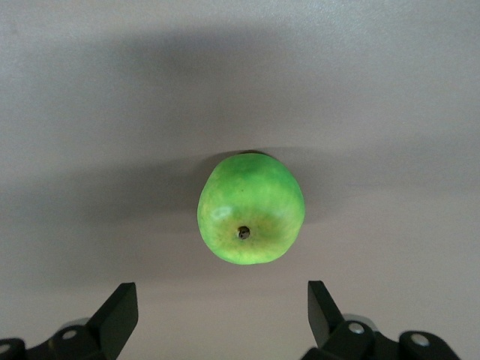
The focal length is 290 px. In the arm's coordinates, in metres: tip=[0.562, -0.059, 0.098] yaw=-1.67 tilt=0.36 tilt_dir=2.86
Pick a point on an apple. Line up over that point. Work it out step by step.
Apple: pixel (250, 208)
Spot straight below the gripper: (229, 241)
Error right in the picture ≈ 0.015 m
Error up in the picture ≈ 0.024 m
Picture right, in the arm's axes = (cos(yaw), sin(yaw)) = (cos(-1.67), sin(-1.67)) = (-0.099, -0.995)
Picture up, in the arm's axes = (-sin(yaw), cos(yaw)) = (0.995, -0.099)
Move = error right × picture right + error up × picture up = 0.015 × (-0.099, -0.995) + 0.024 × (0.995, -0.099) = (0.022, -0.017) m
New position = tip + move = (0.562, -0.059) + (0.022, -0.017) = (0.584, -0.076) m
Distance to move = √(0.022² + (-0.017)²) = 0.028 m
Lined up before moving (within 0.02 m)? 0.028 ≥ 0.02, so no
